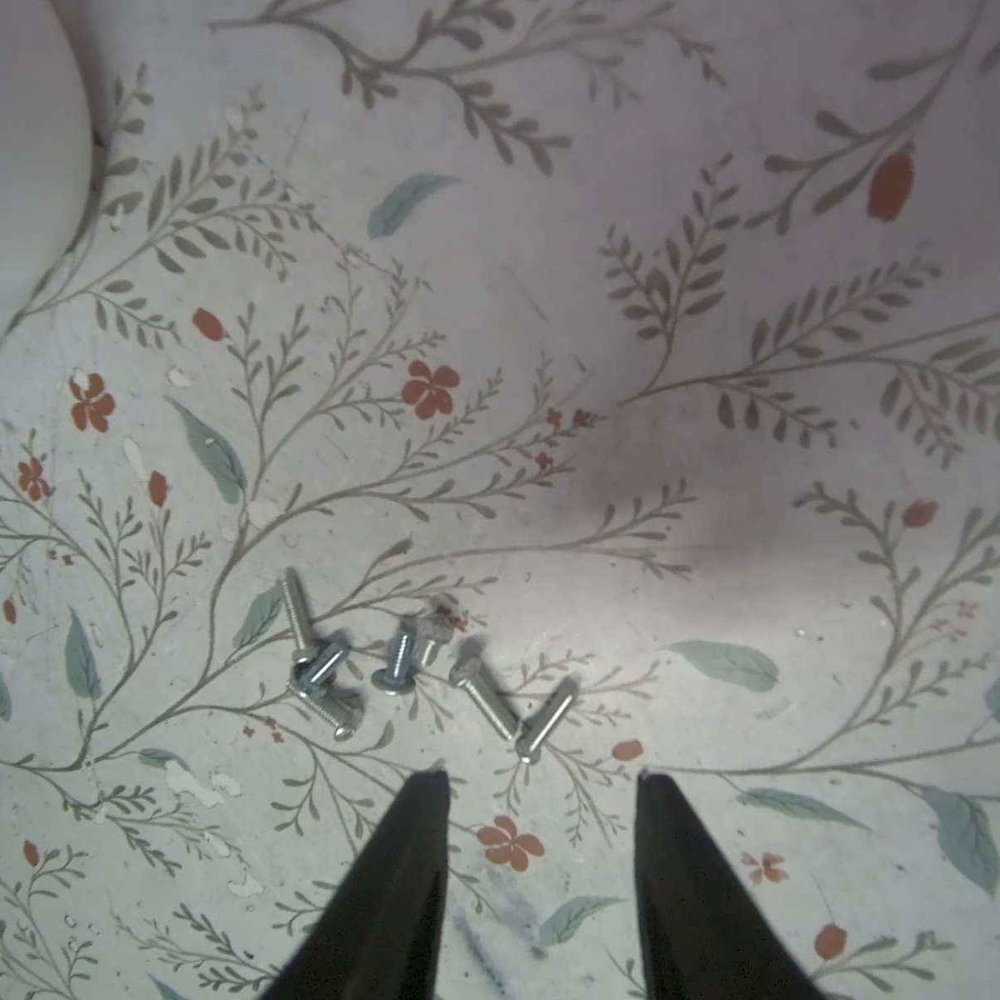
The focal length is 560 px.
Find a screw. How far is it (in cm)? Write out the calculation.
Location: (470, 678)
Edges: (457, 663), (518, 728)
Apparent size = sqrt((518 - 457)**2 + (728 - 663)**2) = 89 px
True size ~ 2.4 cm
Depth = focal length * true size / apparent size = 560 * 2.4 / 89 = 15.1 cm
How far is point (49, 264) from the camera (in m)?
0.143
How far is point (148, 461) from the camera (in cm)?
16.1
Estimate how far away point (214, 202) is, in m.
0.138
